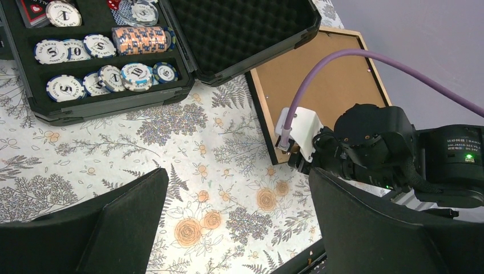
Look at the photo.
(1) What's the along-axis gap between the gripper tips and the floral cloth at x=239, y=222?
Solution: 2.8 in.
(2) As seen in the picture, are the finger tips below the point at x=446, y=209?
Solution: No.
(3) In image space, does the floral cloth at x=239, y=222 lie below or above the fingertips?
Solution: Below.
